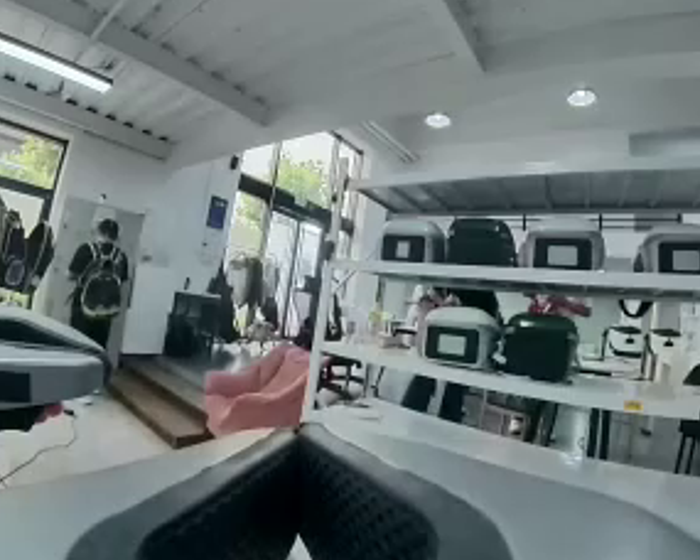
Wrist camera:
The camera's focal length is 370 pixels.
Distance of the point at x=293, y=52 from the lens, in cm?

226.6

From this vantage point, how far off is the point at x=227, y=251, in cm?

510.4

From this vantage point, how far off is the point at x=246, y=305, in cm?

545.2

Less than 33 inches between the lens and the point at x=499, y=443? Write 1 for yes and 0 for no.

0

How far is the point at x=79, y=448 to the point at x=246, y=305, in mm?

3542

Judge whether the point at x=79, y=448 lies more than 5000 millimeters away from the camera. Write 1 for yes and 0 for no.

0

